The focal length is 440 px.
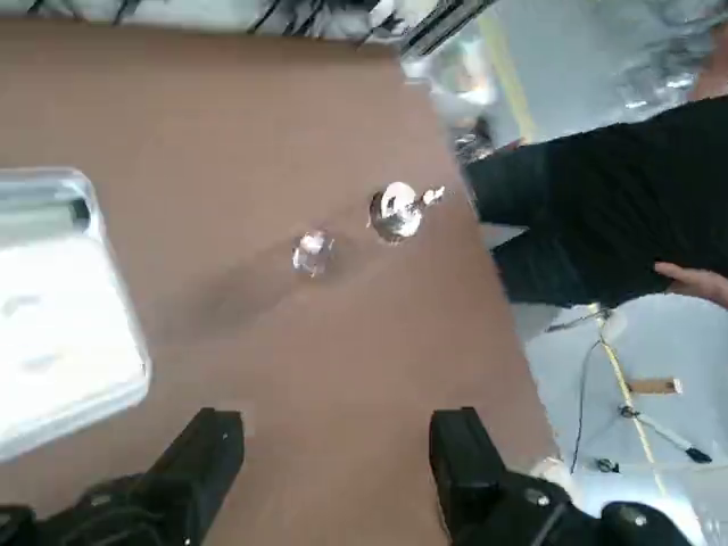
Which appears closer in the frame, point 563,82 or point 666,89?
point 563,82

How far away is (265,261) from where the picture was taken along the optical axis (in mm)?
507

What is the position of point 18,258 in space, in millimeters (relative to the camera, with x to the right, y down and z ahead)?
(-274, -15, 342)

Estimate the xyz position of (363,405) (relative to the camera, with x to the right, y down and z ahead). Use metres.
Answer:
(-0.005, 0.159, 0.548)

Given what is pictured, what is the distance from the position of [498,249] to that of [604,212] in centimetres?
24.0

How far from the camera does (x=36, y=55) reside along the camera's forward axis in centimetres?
40.5

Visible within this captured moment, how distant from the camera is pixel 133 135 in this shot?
0.444 metres

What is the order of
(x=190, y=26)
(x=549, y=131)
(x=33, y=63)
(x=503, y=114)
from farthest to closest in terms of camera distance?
1. (x=549, y=131)
2. (x=503, y=114)
3. (x=190, y=26)
4. (x=33, y=63)

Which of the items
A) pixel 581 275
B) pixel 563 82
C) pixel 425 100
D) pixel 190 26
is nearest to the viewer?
pixel 190 26

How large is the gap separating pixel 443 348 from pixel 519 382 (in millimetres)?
196

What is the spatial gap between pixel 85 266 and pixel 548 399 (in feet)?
7.010

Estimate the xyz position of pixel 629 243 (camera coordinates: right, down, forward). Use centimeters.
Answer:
(46.1, -5.9, 76.8)

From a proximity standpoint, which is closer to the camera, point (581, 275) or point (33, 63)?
point (33, 63)

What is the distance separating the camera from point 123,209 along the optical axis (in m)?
0.423

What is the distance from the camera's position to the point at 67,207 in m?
0.378

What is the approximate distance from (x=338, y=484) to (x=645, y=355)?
9.992 ft

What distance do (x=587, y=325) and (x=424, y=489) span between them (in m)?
2.226

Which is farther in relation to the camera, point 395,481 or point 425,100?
point 425,100

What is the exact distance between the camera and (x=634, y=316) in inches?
114.53

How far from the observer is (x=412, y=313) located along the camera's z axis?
635mm

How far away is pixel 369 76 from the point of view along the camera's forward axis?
686 millimetres

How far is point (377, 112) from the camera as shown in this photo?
0.680 m

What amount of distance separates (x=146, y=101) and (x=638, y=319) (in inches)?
128.25
